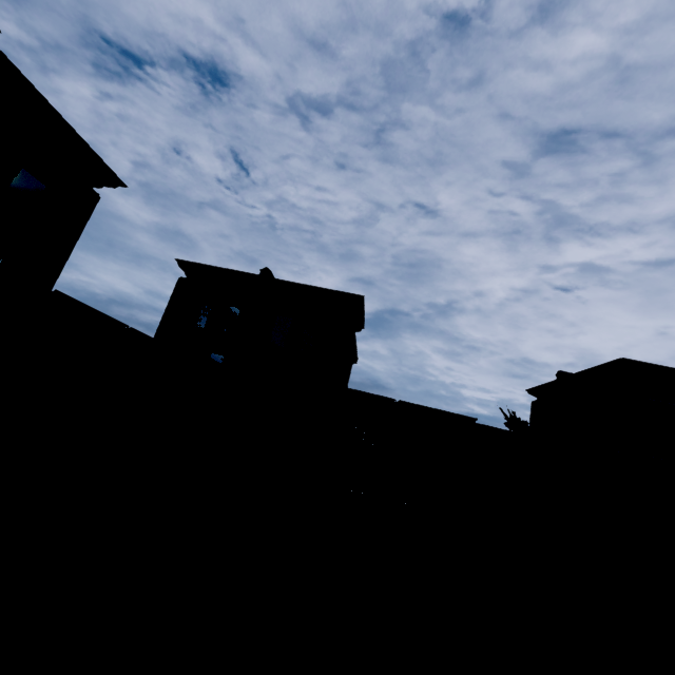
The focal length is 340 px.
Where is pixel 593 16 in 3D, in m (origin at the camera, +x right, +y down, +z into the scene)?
(53.85, -67.62, 71.06)

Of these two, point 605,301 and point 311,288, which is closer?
point 311,288

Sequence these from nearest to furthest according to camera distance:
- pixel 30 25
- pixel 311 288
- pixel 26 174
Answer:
1. pixel 26 174
2. pixel 311 288
3. pixel 30 25

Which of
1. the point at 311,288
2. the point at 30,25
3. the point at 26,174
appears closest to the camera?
the point at 26,174

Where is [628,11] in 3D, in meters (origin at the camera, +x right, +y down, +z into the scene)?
(59.35, -66.68, 68.94)

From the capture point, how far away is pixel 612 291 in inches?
3088

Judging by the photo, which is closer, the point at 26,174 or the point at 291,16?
the point at 26,174

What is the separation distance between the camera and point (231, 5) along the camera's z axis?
78.1 metres

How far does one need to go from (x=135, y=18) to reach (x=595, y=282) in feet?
399

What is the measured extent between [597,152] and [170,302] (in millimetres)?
97917

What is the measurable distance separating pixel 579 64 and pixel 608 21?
7821 mm

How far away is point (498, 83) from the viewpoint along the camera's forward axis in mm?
79562

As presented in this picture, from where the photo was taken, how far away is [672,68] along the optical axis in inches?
2719

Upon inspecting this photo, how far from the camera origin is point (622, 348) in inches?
3044

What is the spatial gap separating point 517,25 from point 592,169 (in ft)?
118

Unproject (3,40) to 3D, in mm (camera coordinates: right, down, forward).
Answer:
(-70100, -62348, 70875)

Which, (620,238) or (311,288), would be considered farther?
(620,238)

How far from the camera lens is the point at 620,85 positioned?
2864 inches

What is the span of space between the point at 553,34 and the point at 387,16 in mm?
36980

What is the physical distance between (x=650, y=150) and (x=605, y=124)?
35.1 feet

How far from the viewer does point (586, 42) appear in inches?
2862

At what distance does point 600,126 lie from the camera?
248ft

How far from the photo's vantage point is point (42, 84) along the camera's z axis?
7519 centimetres
